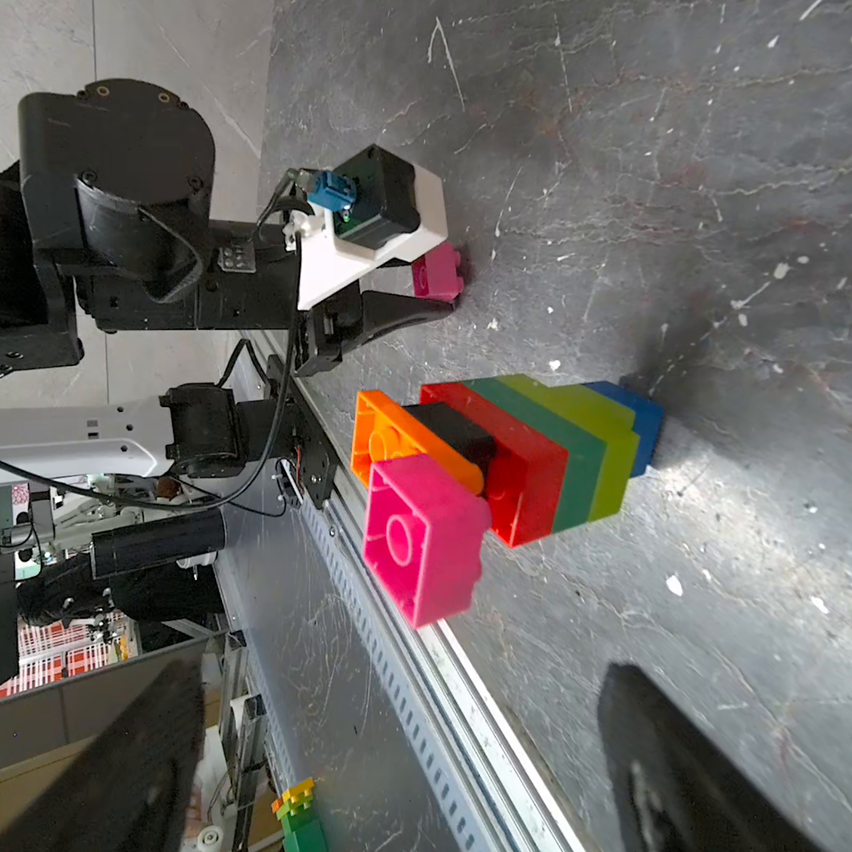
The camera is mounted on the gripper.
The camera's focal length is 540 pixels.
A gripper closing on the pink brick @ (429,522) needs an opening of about 37mm.
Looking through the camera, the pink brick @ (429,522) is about 151mm away.
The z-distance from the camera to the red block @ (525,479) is 189mm.
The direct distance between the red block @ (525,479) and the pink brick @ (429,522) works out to 51mm.
